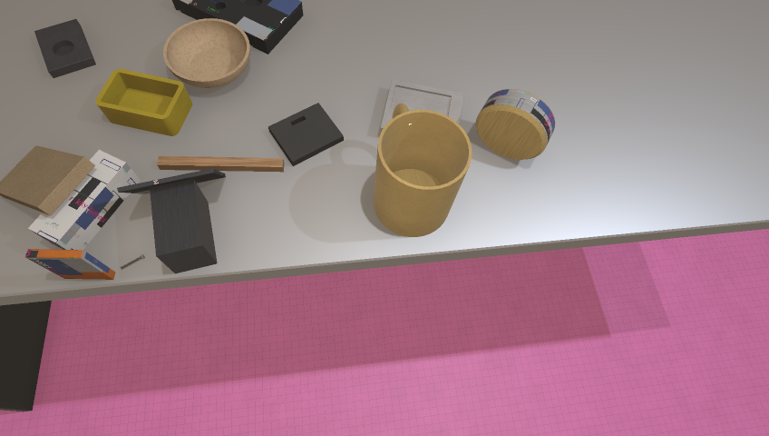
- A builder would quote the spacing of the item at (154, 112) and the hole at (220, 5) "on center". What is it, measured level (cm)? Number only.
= 17
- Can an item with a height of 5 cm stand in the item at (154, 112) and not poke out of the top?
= Nope.
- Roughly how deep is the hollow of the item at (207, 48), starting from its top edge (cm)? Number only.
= 3
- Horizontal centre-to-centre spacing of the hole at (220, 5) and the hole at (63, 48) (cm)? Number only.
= 20
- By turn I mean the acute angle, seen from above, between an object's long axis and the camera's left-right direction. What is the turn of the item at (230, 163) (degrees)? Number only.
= 1
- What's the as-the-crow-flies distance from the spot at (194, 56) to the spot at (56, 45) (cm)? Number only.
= 17
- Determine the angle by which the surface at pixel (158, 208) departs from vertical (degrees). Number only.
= 90
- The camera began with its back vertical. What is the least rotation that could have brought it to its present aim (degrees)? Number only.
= 65
